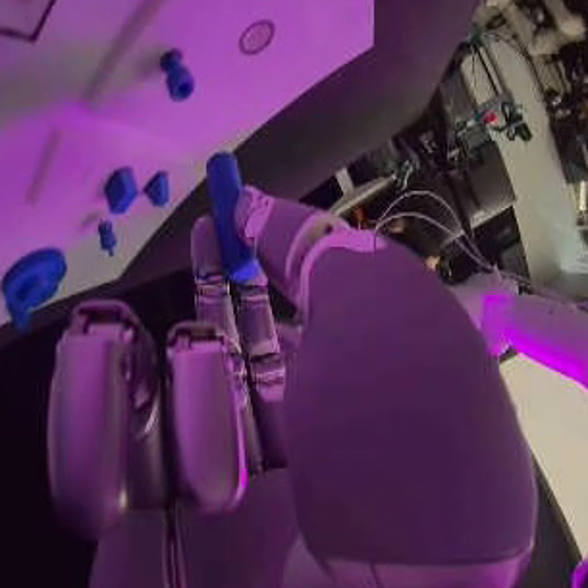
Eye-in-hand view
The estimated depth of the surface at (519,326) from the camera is 34.4 cm.
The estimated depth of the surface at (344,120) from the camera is 33.6 cm.
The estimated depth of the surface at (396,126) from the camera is 49.4 cm.
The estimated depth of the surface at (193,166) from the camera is 22.5 cm.
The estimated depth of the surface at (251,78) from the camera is 16.0 cm.
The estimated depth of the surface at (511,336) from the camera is 36.0 cm.
